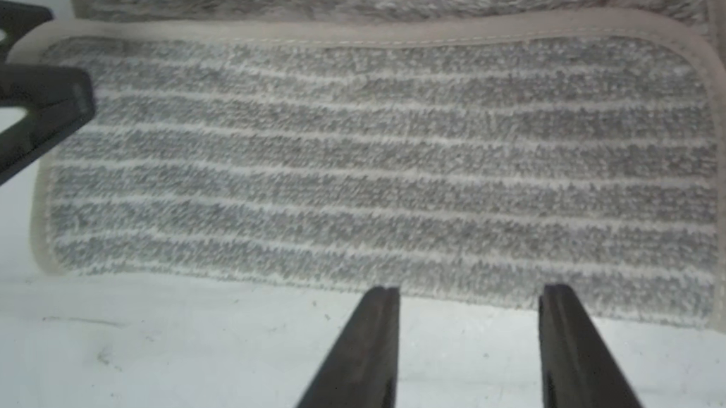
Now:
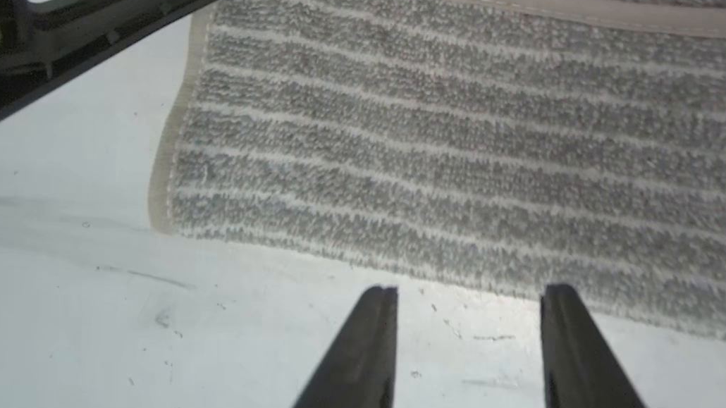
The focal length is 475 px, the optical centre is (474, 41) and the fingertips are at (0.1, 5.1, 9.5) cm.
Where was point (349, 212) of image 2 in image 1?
[204, 237]
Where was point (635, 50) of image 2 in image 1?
[426, 64]
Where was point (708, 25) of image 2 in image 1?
[485, 33]
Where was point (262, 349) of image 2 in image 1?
[189, 373]
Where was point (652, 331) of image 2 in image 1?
[472, 309]
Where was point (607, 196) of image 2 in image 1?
[422, 194]
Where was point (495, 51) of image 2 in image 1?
[311, 80]
